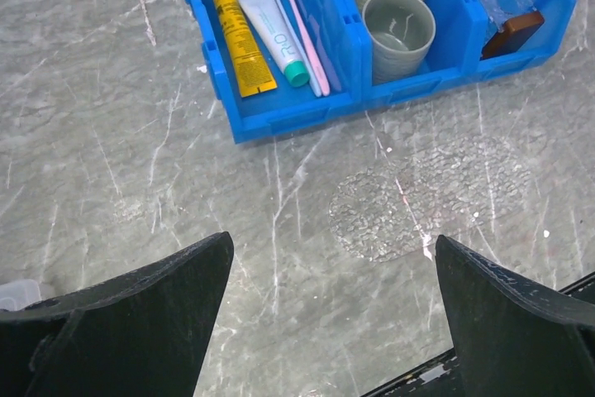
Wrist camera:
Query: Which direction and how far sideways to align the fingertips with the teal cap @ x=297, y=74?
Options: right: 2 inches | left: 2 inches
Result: left: 2 inches
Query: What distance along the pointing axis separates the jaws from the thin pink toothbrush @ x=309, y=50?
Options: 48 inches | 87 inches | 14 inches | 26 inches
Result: 14 inches
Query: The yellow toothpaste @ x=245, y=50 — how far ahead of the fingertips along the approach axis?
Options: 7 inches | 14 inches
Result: 14 inches
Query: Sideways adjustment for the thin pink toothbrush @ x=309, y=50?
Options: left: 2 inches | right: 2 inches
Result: left: 2 inches
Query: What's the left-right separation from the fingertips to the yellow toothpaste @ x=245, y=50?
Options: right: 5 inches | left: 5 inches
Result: left: 5 inches
